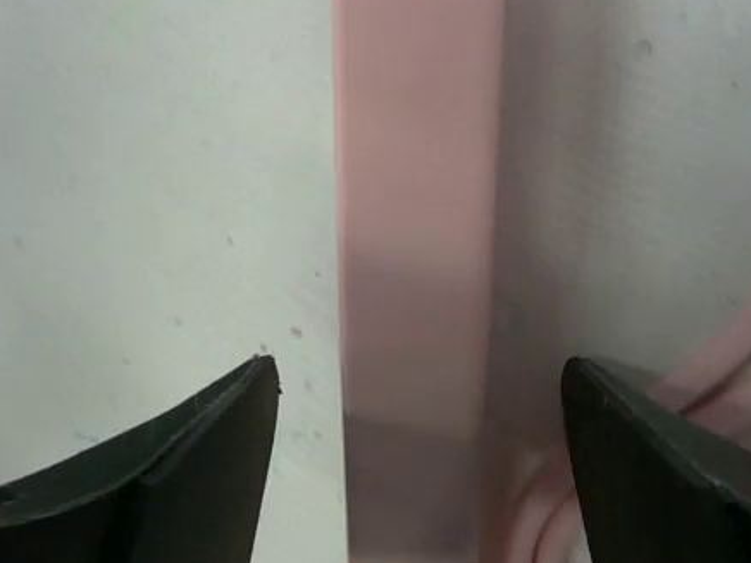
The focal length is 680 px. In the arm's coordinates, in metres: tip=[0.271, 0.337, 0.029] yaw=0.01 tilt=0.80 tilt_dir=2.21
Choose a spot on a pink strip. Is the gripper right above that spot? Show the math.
Pink strip: at (409, 214)
Where the gripper would land: (419, 374)
Error right in the picture ≈ 0.013 m
Error up in the picture ≈ 0.040 m
Picture right, in the arm's axes = (cos(yaw), sin(yaw)) = (cos(0.01), sin(0.01)) = (1.000, 0.010)
Picture up, in the arm's axes = (-sin(yaw), cos(yaw)) = (-0.010, 1.000)
Move = error right × picture right + error up × picture up = 0.013 × (1.000, 0.010) + 0.040 × (-0.010, 1.000) = (0.013, 0.040) m
Goal = tip + move = (0.271, 0.337) + (0.013, 0.040) = (0.284, 0.377) m
Distance to move = √(0.013² + 0.040²) = 0.042 m
Lined up (within 0.02 m)? 0.042 ≥ 0.02, so no
